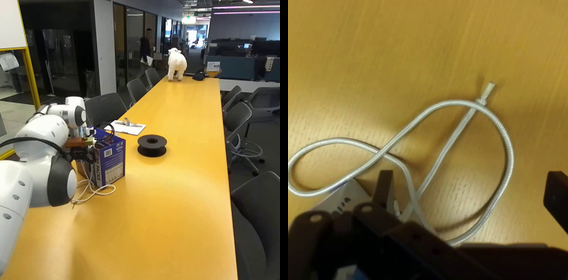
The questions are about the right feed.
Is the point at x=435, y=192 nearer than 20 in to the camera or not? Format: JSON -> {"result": true}
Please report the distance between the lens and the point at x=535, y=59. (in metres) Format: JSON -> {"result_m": 0.291}
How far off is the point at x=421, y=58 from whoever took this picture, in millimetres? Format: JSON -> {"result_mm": 287}
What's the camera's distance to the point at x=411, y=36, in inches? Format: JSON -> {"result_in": 11.3}
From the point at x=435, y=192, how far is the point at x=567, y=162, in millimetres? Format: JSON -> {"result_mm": 137}
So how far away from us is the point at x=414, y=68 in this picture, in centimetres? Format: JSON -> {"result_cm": 28.7}
